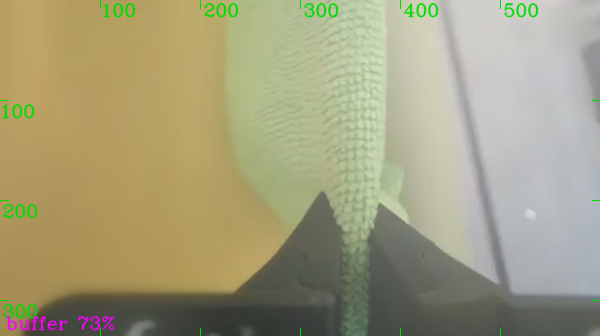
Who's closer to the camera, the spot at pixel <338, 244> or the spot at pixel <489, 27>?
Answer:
The spot at pixel <338, 244>
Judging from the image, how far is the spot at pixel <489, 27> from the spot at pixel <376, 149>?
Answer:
Approximately 199.0 cm
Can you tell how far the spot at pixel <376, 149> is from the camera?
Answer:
Approximately 9.3 cm
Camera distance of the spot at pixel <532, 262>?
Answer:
Approximately 167.8 cm
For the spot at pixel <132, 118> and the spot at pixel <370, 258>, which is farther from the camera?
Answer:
The spot at pixel <132, 118>
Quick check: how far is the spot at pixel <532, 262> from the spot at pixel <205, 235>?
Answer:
Approximately 187.1 cm
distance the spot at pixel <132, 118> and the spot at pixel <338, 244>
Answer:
Approximately 11.4 cm
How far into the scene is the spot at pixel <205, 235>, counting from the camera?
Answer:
Approximately 16.2 cm
